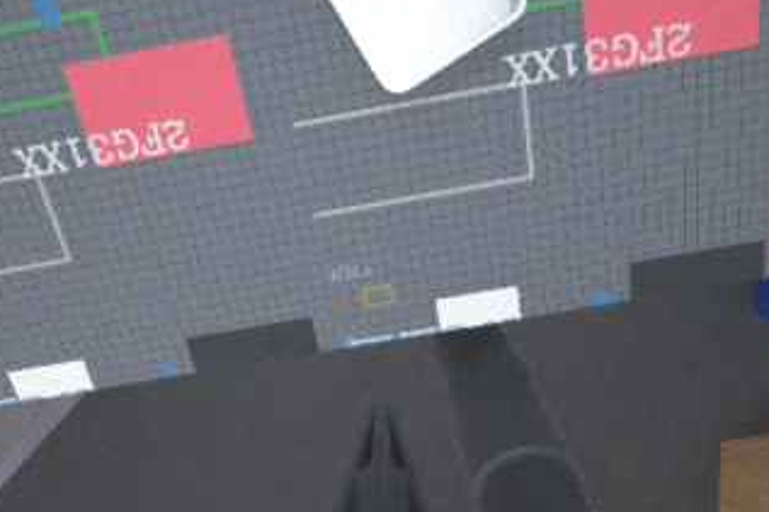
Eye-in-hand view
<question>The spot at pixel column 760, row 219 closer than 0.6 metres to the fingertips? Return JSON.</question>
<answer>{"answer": true}</answer>
